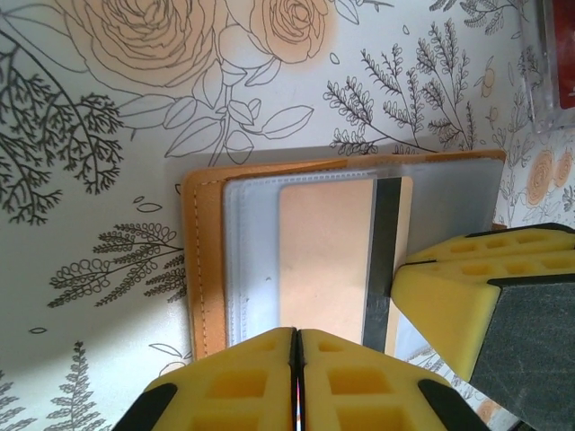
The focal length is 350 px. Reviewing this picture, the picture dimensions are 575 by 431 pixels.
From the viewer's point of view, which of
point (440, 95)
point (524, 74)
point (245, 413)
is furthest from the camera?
point (524, 74)

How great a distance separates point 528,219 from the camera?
0.245 meters

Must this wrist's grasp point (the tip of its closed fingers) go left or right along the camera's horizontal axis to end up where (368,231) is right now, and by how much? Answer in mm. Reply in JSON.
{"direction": "right", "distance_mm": 27}

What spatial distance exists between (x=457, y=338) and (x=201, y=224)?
0.296 feet

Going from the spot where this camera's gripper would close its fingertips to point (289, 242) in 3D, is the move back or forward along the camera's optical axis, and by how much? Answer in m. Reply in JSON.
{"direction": "forward", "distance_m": 0.019}

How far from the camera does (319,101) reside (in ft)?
0.382

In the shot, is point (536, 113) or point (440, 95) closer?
point (440, 95)

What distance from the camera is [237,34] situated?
95 mm

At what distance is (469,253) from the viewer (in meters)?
0.135

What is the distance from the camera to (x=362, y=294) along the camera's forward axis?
0.137 meters

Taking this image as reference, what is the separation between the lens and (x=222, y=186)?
0.097m

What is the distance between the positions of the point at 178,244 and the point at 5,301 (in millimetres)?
41

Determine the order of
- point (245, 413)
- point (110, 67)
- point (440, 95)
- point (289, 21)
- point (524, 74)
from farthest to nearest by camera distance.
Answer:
1. point (524, 74)
2. point (440, 95)
3. point (289, 21)
4. point (110, 67)
5. point (245, 413)

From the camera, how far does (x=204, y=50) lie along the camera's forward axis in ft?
0.300

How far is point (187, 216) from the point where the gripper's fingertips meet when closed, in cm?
4.6

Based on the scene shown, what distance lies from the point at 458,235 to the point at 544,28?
119mm

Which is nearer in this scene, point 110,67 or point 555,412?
point 110,67

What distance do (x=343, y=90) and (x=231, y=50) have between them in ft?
0.142

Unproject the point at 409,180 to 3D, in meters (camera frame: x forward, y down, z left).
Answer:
(0.136, -0.014, -0.046)

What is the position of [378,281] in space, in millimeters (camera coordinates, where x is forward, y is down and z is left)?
(140, 26, -35)

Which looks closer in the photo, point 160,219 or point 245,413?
point 245,413

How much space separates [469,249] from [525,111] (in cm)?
11.6

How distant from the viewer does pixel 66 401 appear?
0.093m

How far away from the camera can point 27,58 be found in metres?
0.072

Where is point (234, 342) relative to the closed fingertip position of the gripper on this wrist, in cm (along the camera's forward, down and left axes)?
(1.7, 0.6, 2.0)

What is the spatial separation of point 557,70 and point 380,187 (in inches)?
5.72

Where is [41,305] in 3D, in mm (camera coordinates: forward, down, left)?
(84, 22, 60)
